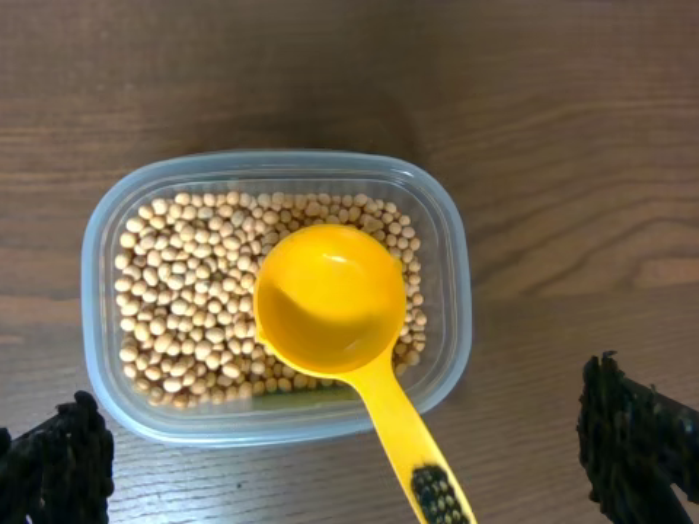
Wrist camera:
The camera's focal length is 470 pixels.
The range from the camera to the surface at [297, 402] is 0.204 meters.
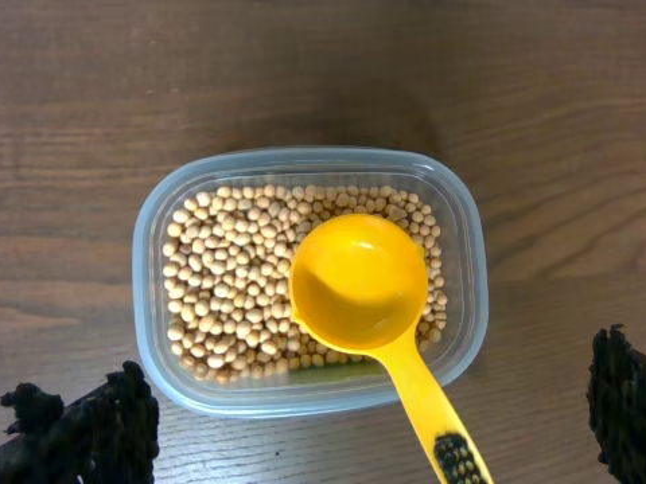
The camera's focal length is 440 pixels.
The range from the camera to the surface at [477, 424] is 0.275 meters.
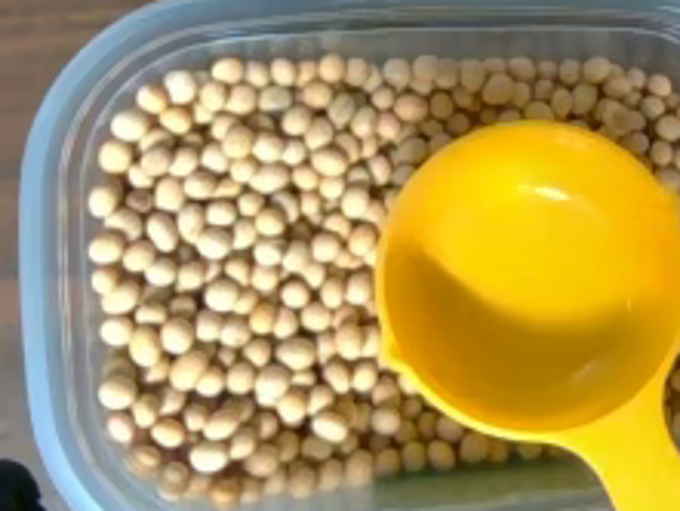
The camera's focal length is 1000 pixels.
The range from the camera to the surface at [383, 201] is 0.226 meters.
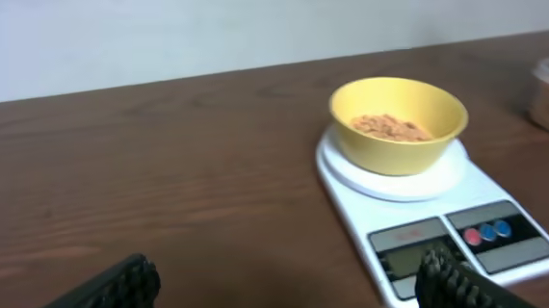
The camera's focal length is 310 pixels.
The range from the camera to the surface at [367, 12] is 0.580 meters.
